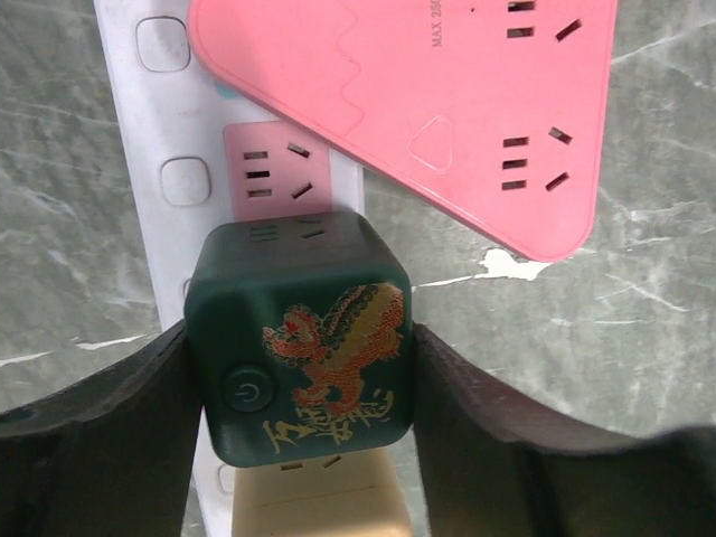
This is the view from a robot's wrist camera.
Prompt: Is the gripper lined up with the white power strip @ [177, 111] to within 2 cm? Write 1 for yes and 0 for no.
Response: 0

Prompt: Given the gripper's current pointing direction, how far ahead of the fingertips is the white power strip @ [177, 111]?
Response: 5.5 cm.

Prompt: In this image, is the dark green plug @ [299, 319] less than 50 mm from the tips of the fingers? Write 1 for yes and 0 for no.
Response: 1

